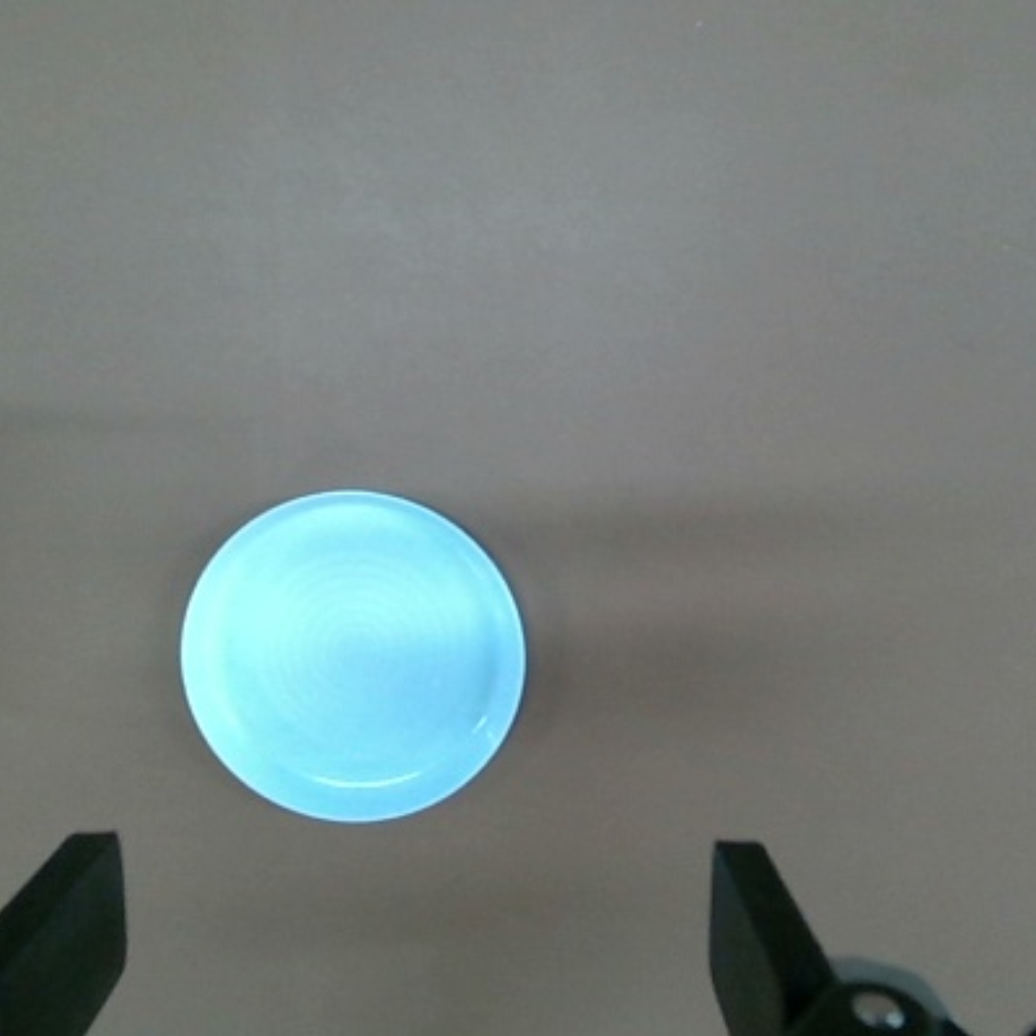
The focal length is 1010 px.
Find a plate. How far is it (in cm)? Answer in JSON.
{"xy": [350, 628], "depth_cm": 55.8}
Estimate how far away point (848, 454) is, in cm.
54.5
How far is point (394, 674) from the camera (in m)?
0.561
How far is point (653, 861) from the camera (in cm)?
57.9
